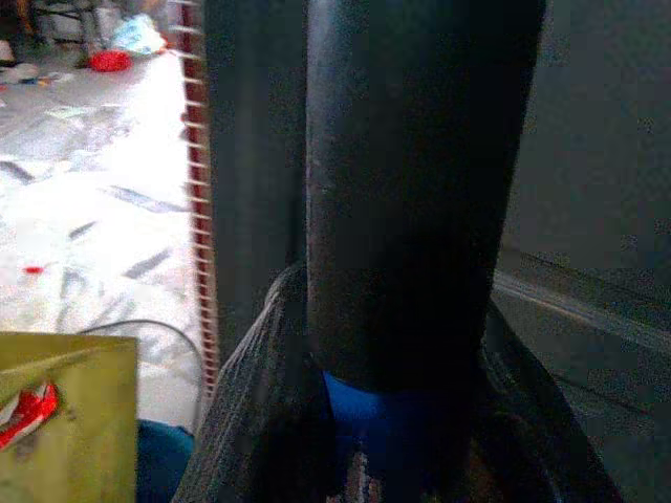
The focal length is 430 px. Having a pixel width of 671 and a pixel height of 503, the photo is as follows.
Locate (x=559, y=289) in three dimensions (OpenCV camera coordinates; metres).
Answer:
(0.192, 0.034, 0.364)

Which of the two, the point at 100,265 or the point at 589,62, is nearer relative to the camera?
the point at 589,62

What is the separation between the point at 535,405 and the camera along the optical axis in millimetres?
61

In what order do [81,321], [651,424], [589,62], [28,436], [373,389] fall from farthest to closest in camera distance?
[81,321]
[28,436]
[651,424]
[589,62]
[373,389]

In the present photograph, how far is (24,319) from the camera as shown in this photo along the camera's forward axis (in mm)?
1038

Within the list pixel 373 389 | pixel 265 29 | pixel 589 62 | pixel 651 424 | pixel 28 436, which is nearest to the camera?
pixel 373 389

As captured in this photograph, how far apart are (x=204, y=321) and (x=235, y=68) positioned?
320mm

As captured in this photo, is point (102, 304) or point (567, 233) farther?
point (102, 304)

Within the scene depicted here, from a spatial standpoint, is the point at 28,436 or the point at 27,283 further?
the point at 27,283

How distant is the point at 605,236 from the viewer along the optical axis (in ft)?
1.070

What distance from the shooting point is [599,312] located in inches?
14.13

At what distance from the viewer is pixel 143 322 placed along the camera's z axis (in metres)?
1.084

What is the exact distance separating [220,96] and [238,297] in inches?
9.44

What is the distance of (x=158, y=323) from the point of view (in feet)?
3.567

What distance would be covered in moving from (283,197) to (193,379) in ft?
2.294

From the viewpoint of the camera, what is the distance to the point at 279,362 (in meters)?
0.062

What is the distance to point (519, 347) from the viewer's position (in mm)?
69

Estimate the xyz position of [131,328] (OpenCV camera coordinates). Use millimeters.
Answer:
(-504, 195, 1060)

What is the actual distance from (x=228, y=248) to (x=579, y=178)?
33.4 cm

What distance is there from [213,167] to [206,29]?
0.116 m

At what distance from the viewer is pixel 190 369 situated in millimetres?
994

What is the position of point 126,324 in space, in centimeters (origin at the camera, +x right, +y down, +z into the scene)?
(-52.1, 18.7, 107.0)

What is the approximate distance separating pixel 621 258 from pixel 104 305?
1136 mm
